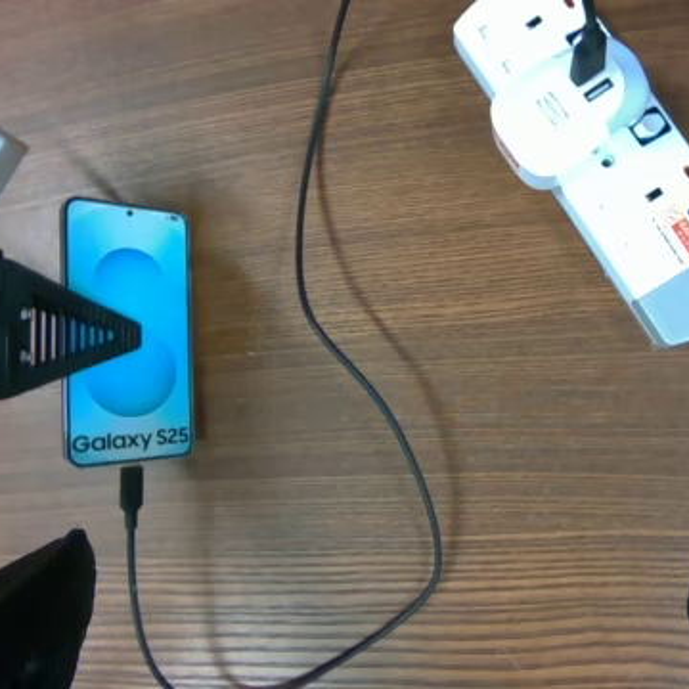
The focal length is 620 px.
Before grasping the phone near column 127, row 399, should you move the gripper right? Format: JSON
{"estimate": false}

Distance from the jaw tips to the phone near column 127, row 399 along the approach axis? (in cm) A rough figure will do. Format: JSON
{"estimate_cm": 23}

